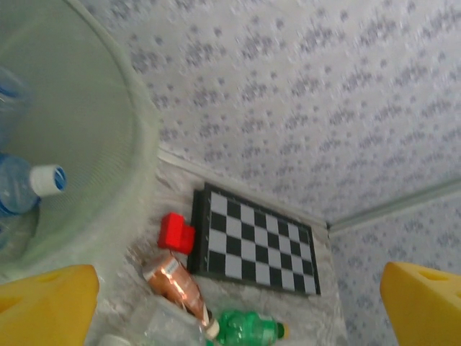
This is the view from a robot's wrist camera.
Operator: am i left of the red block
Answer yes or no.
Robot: No.
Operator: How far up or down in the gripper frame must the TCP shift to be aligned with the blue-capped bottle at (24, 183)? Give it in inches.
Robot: Down by 2.2 inches.
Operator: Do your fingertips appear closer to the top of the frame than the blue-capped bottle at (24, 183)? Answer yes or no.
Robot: No.
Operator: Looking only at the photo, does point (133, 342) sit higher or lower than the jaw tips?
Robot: Lower.
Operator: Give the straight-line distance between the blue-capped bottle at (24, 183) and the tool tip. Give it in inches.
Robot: 10.9 inches.
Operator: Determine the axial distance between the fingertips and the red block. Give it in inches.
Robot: 13.1 inches.
